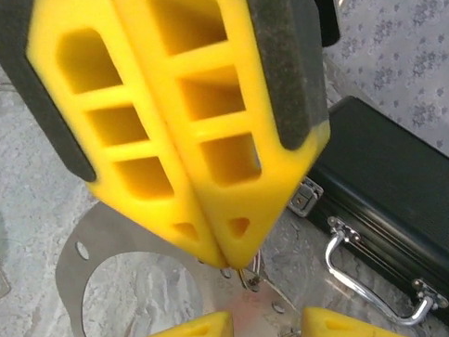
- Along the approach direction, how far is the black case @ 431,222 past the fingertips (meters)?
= 0.225
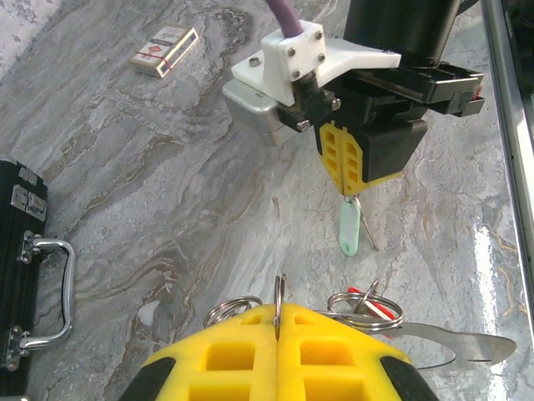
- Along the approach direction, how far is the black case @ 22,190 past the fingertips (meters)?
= 0.236
